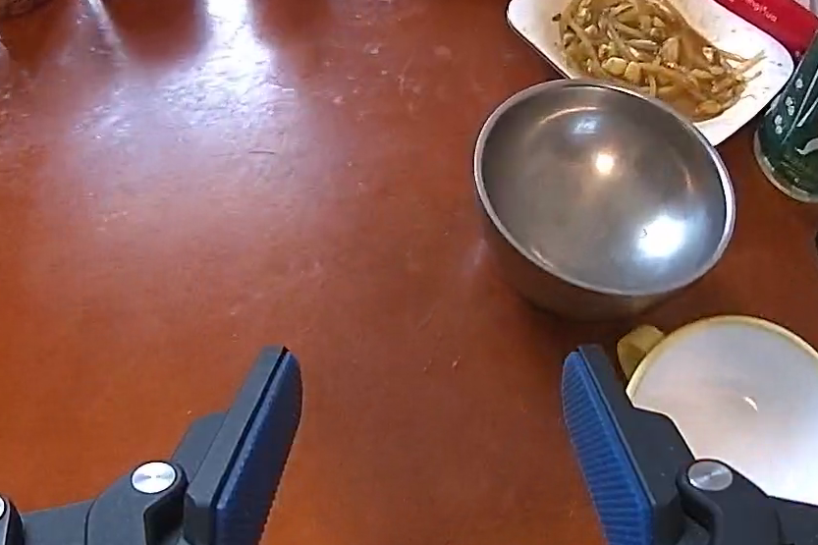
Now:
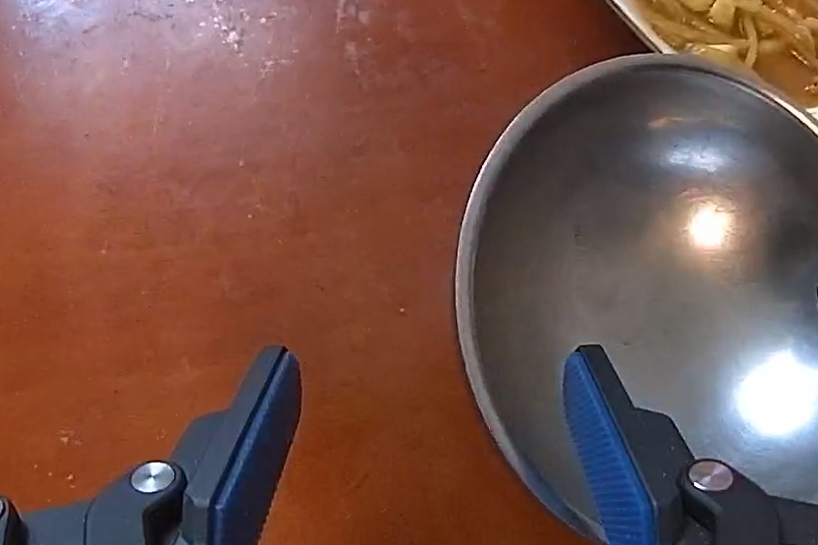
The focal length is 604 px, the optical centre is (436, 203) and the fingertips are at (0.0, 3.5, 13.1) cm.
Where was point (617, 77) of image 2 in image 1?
[547, 94]
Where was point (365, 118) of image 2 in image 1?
[402, 172]
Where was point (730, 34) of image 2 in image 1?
[638, 85]
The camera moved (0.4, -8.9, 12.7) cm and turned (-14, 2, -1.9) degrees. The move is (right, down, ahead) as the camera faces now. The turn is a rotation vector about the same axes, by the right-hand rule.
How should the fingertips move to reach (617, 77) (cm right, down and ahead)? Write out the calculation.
Same point in image 1: (547, 94)
Lens distortion: small
Without the rotation = (547, 94) rotated by (14, -2, 1.9) degrees = (539, -64)
Disparity in y = -64 - 77 = -141 px
Pixels from centre = -64 - 203 = -267 px
Depth = (focal length * move down - pixels from centre * move ahead) / disparity = (604 * (-8.9) - (-267) * 12.7) / (-141) = (-5375.6 - (-3390.9)) / (-141) = -1984.7 / (-141) = 14.1 cm
Right of the camera ~ 4.4 cm
Down from the camera ~ -3.1 cm
Offset = (right, down, depth) - fingertips = (4.4, -3.1, 14.1) - (0.0, 3.5, 13.1) = (4.4, -6.6, 1.0) cm
If I closed now, would that point be between the fingertips? no
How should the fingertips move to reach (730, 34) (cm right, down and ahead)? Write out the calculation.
Same point in image 1: (638, 85)
Lens distortion: too large to triangulate
Estimated depth ~ 20.4 cm
Right of the camera ~ 11.2 cm
Down from the camera ~ -6.4 cm
Offset = (right, down, depth) - fingertips = (11.2, -6.4, 20.4) - (0.0, 3.5, 13.1) = (11.2, -9.9, 7.3) cm
If I closed now, would that point be between the fingertips? no
